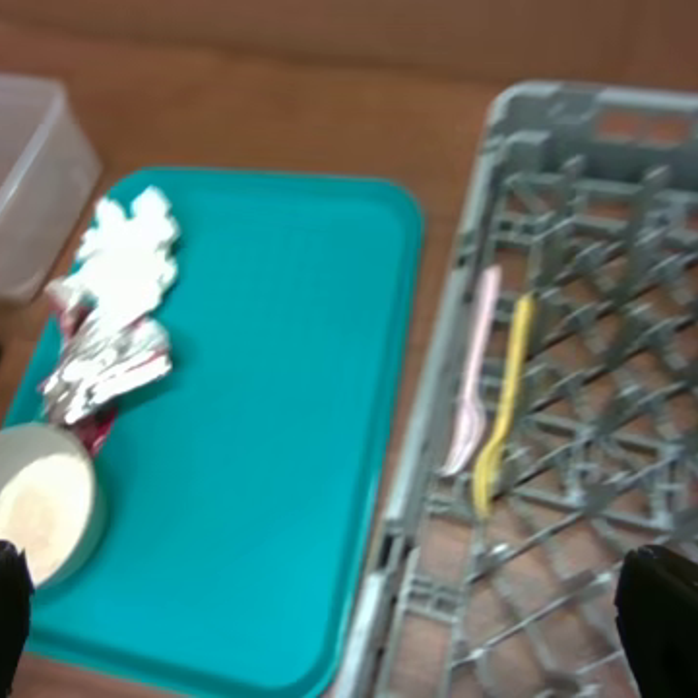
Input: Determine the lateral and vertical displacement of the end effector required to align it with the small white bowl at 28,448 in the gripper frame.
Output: Move the gripper 225 mm left and 196 mm down.
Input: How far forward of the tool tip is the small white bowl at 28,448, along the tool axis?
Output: 327 mm more.
